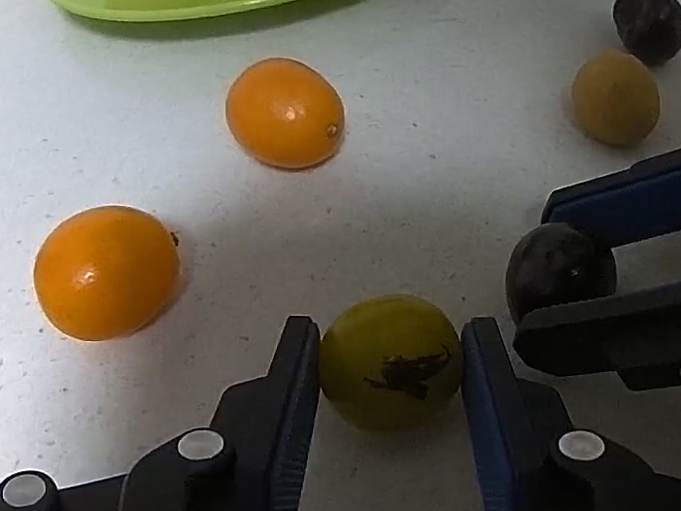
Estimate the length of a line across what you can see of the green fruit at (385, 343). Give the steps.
Real size ~ 2.6 cm
Edges: (378, 297), (400, 427)
Apparent size = sqrt((400 - 378)**2 + (427 - 297)**2) = 132 px
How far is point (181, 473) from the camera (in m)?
0.069
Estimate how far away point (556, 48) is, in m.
0.213
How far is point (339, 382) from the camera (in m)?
0.109
